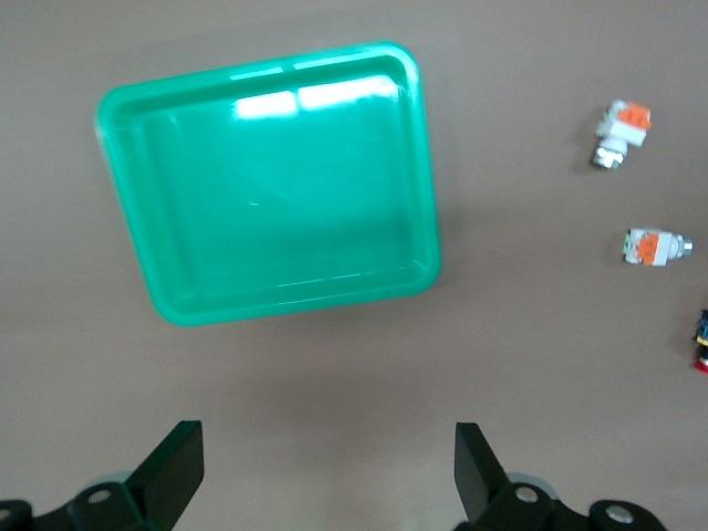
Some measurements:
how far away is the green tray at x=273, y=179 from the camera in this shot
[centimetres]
47.7 cm, roughly.
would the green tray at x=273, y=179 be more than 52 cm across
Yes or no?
no
